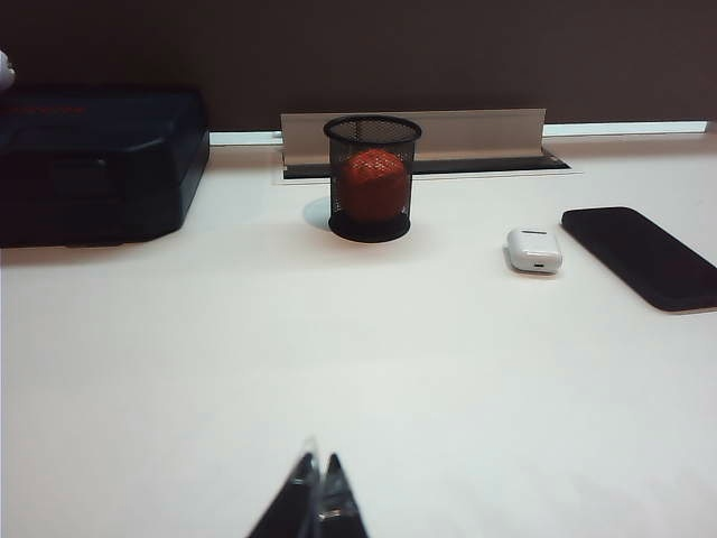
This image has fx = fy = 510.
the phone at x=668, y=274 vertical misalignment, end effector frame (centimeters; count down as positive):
+12.9
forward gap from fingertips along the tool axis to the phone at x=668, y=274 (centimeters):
30.7
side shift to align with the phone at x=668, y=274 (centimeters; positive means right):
+25.5
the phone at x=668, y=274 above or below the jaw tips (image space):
above
